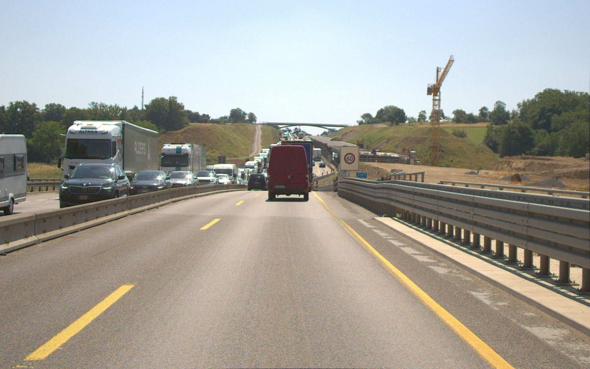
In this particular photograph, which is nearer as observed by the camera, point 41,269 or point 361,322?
point 361,322

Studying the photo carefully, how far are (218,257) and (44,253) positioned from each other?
315cm

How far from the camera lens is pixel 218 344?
9152 mm

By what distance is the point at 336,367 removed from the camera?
8.12 meters

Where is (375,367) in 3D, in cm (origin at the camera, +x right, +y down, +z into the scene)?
(64, 144, 815)

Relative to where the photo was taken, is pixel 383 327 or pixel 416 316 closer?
pixel 383 327

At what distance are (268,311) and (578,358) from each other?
12.2 feet

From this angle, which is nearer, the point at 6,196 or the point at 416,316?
the point at 416,316

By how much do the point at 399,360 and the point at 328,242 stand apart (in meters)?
12.9

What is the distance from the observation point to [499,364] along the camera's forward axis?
8374 mm

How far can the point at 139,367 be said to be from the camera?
811 centimetres

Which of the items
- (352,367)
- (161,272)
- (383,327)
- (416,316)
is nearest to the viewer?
(352,367)

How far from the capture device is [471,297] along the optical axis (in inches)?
501

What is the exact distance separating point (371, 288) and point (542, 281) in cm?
231

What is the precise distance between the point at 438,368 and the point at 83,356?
2834 millimetres

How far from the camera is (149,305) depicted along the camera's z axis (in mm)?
11683

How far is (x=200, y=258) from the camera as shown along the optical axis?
1770 centimetres

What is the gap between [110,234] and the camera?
77.0ft

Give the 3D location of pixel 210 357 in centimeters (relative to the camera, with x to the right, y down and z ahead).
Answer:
(-67, 143, 857)

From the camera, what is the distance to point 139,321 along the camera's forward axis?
34.3ft

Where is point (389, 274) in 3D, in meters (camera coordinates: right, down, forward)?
(1.41, 1.36, 15.44)

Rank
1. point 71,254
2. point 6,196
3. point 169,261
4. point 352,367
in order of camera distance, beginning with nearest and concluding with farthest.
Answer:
point 352,367
point 169,261
point 71,254
point 6,196

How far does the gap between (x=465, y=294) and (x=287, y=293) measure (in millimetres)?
2217
